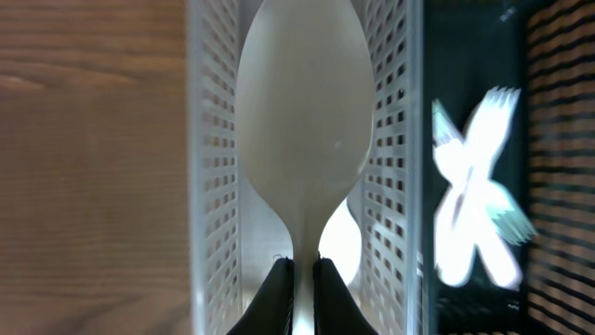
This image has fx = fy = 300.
**Question:** Give an estimate of the distance between point (419, 22) and point (114, 277). Report lengths in cm.
**Answer:** 29.6 cm

**Question:** Give an estimate of the distance between point (412, 63) and point (122, 25). Report lengths in cm.
**Answer:** 23.3 cm

**Question:** Give an estimate of the distance between point (534, 116) and point (196, 162). Report lengths in cm.
**Answer:** 25.4 cm

**Question:** Is the camera closer to point (412, 63) than to point (180, 148)? True or false?
**Answer:** true

